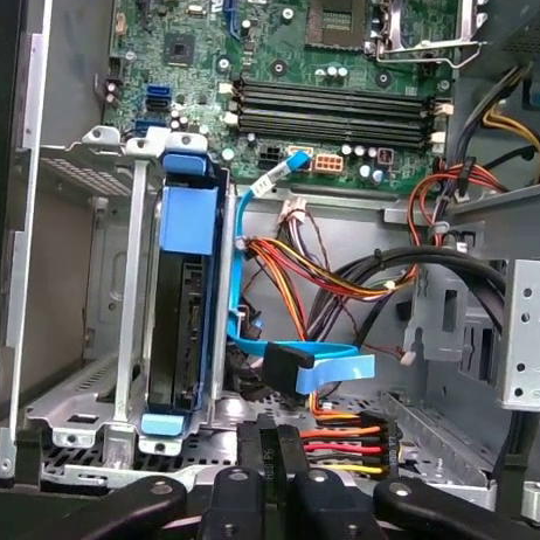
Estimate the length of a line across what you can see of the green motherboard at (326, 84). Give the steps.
Physical size ≈ 24.3 cm
Edge pixels: (107, 80), (451, 87)
Size in pixels = √((451 - 107)² + (87 - 80)²) = 344 px
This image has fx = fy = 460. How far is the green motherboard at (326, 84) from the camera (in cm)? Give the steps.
Depth = focal length · physical size / size in pixels = 460 · 24.3 / 344 = 32.5 cm
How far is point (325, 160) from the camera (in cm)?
32.3
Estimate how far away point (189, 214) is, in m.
0.19
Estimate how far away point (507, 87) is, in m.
0.31
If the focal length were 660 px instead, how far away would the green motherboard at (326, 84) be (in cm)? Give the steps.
Depth = focal length · physical size / size in pixels = 660 · 24.3 / 344 = 46.6 cm
